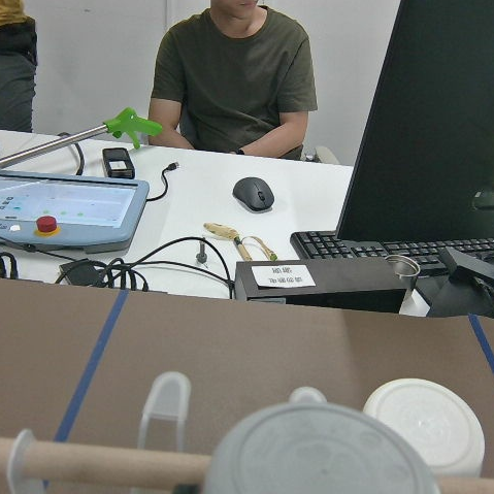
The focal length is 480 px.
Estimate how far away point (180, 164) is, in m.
1.088
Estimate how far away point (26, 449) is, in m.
0.181
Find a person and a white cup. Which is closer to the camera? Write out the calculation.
Person: pixel (236, 72), depth ≈ 137.2 cm
White cup: pixel (424, 424), depth ≈ 22.2 cm
Compare the depths: 22.2 < 137.2
Closer to the camera: white cup
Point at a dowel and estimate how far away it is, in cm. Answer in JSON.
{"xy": [87, 460], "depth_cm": 18.0}
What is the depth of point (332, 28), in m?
2.190
